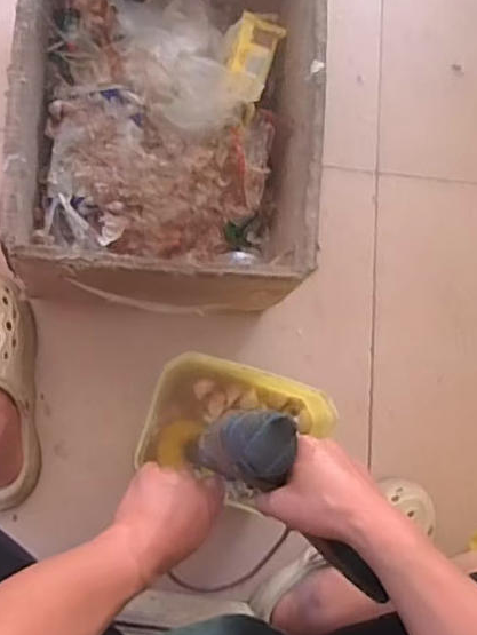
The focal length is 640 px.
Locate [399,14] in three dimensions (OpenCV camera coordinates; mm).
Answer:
(232, -439, 986)

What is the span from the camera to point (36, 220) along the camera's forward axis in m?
0.806

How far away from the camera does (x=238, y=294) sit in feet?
2.273

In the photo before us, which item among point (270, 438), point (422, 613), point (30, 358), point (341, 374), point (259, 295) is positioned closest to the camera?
point (422, 613)

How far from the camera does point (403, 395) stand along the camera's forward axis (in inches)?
34.98

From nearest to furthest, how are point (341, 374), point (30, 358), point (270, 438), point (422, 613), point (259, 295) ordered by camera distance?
point (422, 613)
point (270, 438)
point (259, 295)
point (30, 358)
point (341, 374)

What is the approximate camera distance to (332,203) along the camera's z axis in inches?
36.27

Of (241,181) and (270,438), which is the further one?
(241,181)

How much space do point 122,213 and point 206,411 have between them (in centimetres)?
26.6

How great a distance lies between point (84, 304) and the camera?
2.647 ft

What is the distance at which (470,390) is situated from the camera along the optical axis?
91.5 cm

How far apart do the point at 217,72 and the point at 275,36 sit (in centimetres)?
12.3

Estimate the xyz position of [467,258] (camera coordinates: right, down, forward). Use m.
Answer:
(0.316, -0.080, 0.929)

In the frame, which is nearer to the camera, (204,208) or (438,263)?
(204,208)

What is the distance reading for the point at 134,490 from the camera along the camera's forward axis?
57.1cm

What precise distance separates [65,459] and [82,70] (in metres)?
0.484

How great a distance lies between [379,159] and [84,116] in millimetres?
414

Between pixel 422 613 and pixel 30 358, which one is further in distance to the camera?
pixel 30 358

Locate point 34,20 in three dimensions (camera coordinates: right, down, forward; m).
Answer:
(-0.220, -0.318, 0.696)

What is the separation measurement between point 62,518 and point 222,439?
34.7cm

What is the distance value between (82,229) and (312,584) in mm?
496

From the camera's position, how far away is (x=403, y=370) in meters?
0.894

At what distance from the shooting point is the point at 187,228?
0.800m
